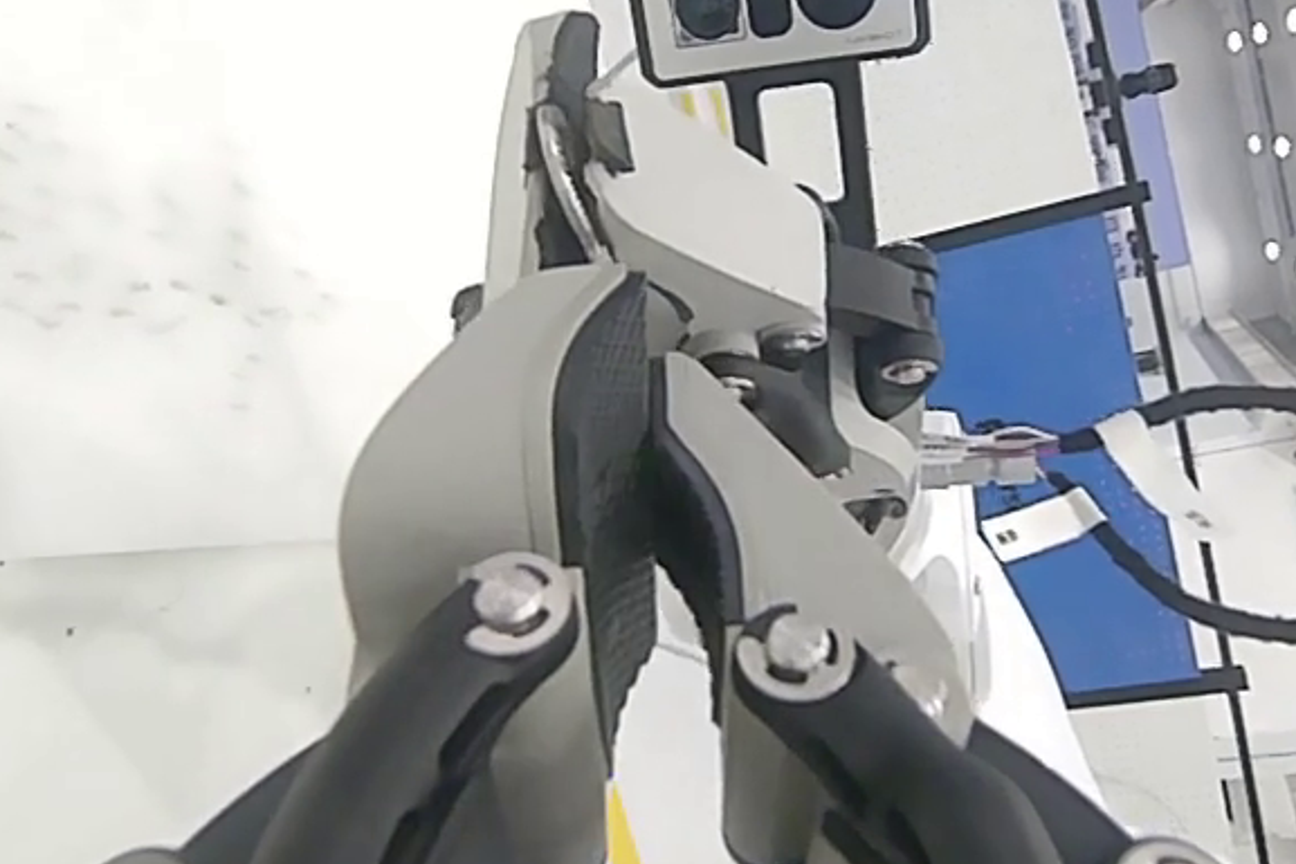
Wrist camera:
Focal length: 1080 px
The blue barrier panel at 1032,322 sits 305 centimetres from the camera.
